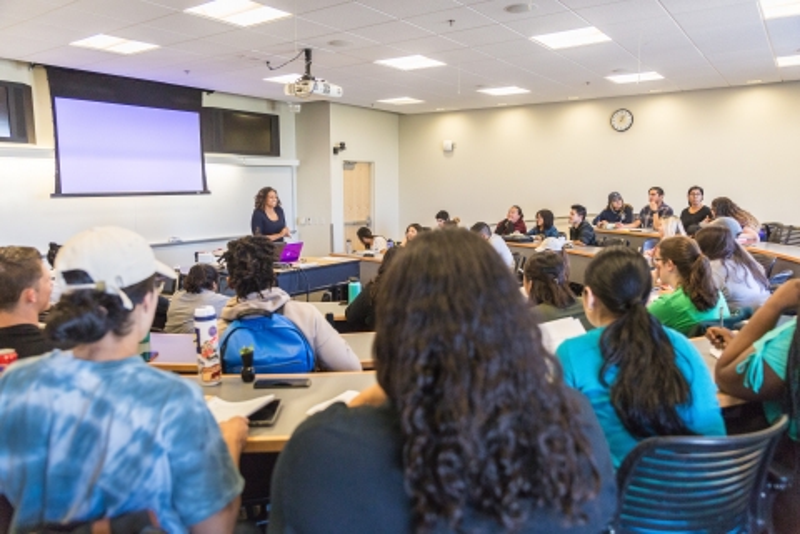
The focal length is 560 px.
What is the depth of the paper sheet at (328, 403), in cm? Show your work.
Edges: (306, 415), (358, 391)
Real span ≈ 18.2 cm
Span in pixels = sqrt((358 - 306)^2 + (415 - 391)^2) = 57 px
Distance = focal length * real span / span in pixels = 560 * 18.2 / 57 = 178.8 cm
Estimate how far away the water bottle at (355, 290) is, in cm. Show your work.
Edges: (351, 277), (351, 303)
Real span ≈ 17.2 cm
Span in pixels = 303 - 277 = 26 px
Distance = focal length * real span / span in pixels = 560 * 17.2 / 26 = 370.5 cm
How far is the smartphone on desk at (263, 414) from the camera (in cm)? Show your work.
Edges: (249, 426), (282, 404)
Real span ≈ 11.5 cm
Span in pixels = sqrt((282 - 249)^2 + (426 - 404)^2) = 40 px
Distance = focal length * real span / span in pixels = 560 * 11.5 / 40 = 161.0 cm
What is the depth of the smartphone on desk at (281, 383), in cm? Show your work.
Edges: (253, 383), (310, 382)
Real span ≈ 19.8 cm
Span in pixels = sqrt((310 - 253)^2 + (383 - 382)^2) = 57 px
Distance = focal length * real span / span in pixels = 560 * 19.8 / 57 = 194.5 cm
